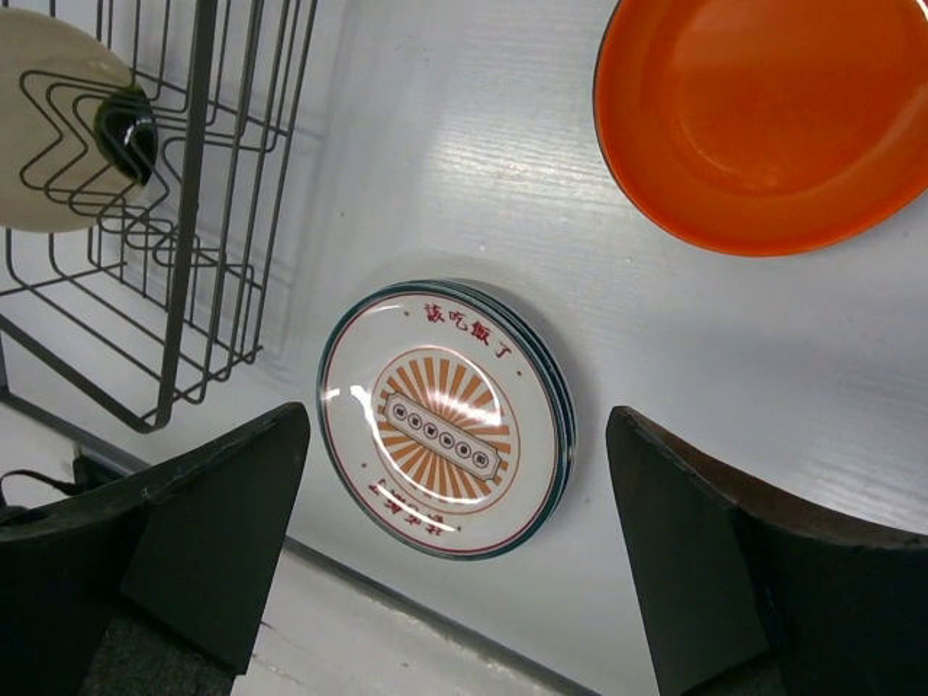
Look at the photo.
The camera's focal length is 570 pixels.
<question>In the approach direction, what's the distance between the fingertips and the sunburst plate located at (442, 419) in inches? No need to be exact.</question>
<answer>5 inches</answer>
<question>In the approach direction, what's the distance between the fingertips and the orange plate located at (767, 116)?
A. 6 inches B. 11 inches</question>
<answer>A</answer>
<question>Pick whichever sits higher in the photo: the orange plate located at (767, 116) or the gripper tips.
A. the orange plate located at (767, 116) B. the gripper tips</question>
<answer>A</answer>
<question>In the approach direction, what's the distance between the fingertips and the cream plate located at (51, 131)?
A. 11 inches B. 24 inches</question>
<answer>A</answer>
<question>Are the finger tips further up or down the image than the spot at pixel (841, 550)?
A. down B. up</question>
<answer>B</answer>
